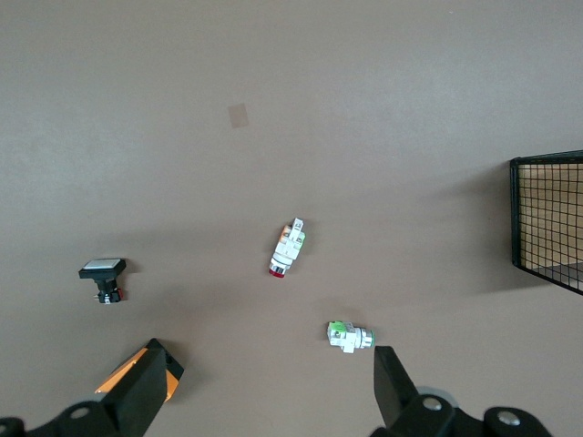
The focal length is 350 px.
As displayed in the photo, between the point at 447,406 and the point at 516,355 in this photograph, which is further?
the point at 516,355

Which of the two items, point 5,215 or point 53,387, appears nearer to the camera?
point 5,215

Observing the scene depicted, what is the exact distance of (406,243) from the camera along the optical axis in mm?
503

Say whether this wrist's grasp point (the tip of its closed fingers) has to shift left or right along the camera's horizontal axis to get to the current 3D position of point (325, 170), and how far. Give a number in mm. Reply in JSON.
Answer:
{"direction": "right", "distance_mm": 53}

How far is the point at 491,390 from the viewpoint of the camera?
54.5 centimetres

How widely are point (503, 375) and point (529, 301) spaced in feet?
0.405

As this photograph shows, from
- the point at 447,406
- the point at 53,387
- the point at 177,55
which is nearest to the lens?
the point at 447,406

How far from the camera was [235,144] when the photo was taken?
47.5cm

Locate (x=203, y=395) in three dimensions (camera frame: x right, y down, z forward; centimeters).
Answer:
(-13.9, 26.5, 53.6)

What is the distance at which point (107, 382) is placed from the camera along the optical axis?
46.0 centimetres

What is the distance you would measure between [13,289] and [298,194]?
16.97 inches

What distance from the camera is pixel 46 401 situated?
53.2cm

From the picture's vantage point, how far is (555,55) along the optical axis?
46.6cm

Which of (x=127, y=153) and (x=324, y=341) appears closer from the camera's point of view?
(x=127, y=153)

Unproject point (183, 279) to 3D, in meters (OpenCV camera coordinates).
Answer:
(-0.159, 0.081, 0.505)

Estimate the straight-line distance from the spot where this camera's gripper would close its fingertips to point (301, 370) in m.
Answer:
0.402

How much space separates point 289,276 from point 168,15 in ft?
1.243

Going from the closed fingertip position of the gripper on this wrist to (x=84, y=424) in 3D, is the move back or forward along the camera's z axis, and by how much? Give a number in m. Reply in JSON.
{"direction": "back", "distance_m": 0.066}

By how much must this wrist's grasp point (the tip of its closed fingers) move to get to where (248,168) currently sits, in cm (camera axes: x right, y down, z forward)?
(-5.2, -13.5, 31.7)

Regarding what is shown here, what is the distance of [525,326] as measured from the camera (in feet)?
1.734

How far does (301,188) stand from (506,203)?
0.957 feet

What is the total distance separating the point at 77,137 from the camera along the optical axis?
0.469 meters

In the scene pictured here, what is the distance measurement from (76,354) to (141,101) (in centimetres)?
38.1

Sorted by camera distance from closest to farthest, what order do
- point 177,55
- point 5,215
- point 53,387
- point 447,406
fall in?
1. point 447,406
2. point 177,55
3. point 5,215
4. point 53,387

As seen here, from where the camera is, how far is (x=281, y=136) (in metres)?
0.475

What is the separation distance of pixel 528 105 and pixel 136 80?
52.6 cm

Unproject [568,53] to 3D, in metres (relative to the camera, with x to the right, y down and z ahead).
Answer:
(0.364, -0.225, 0.466)
